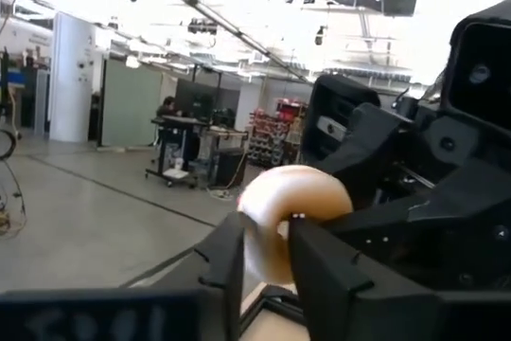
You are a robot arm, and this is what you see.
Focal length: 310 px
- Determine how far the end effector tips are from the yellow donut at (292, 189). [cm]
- 1.6 cm.
